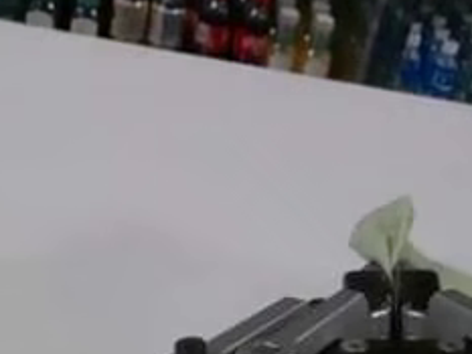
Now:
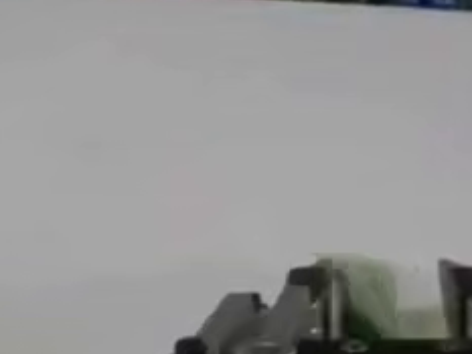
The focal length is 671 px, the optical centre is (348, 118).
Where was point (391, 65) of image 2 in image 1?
[411, 164]
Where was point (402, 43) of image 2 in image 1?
[422, 137]
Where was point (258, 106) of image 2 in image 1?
[267, 202]
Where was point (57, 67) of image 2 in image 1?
[48, 130]
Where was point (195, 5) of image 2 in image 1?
[206, 66]
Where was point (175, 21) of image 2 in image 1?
[182, 84]
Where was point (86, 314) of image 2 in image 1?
out of view
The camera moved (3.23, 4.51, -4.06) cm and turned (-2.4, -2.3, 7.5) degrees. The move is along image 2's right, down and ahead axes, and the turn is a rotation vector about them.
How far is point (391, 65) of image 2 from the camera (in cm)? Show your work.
Match in image 1: (411, 164)
Lens distortion: small
Corrected for the turn = (411, 164) rotated by (2.4, 2.3, -7.5) degrees = (442, 126)
Shift in y = 126 - 65 = 61 px
Pixels from centre = 126 - 118 = 8 px
Depth = (focal length * move down - pixels from centre * move ahead) / shift = (671 * 4.51 - 8 * (-4.06)) / 61 = (3026.21 - (-32.48)) / 61 = 3058.69 / 61 = 50.1 cm
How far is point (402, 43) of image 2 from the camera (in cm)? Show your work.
Match in image 1: (422, 137)
Lens distortion: small
Corrected for the turn = (422, 137) rotated by (2.4, 2.3, -7.5) degrees = (449, 97)
Shift in y = 97 - 43 = 54 px
Pixels from centre = 97 - 118 = -21 px
Depth = (focal length * move down - pixels from centre * move ahead) / shift = (671 * 4.51 - (-21) * (-4.06)) / 54 = (3026.21 - 85.26) / 54 = 2940.95 / 54 = 54.5 cm
